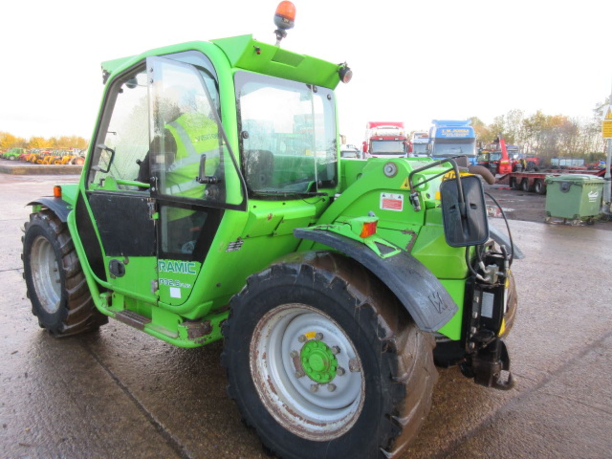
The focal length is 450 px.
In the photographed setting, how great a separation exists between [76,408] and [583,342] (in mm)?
4236

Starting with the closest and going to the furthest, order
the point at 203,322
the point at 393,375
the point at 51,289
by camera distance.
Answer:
the point at 393,375 → the point at 203,322 → the point at 51,289

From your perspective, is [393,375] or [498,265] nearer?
[393,375]

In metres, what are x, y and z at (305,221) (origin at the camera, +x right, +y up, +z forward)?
(0.00, 0.05, 2.96)

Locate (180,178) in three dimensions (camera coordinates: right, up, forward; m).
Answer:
(-0.80, 0.32, 2.85)

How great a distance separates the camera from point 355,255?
2225 mm

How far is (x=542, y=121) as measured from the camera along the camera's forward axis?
51688mm

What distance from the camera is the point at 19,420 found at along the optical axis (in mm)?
2830

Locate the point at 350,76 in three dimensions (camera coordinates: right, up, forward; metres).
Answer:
(0.33, 1.12, 3.27)

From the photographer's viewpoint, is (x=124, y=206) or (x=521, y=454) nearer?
(x=521, y=454)

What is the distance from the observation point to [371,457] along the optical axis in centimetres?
211

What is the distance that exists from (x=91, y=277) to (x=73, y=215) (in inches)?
21.0

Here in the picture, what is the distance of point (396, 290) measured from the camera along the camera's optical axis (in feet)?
6.88

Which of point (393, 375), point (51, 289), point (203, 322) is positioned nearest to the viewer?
point (393, 375)

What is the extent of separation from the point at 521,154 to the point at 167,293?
47305 millimetres

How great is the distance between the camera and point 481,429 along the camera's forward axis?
9.16ft

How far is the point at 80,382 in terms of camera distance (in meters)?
3.30

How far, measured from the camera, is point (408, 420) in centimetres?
204

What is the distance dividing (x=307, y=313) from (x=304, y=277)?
305 mm

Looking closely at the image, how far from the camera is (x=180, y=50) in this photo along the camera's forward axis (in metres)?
2.78

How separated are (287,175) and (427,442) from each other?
1.87 m

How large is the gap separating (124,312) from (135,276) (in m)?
0.39
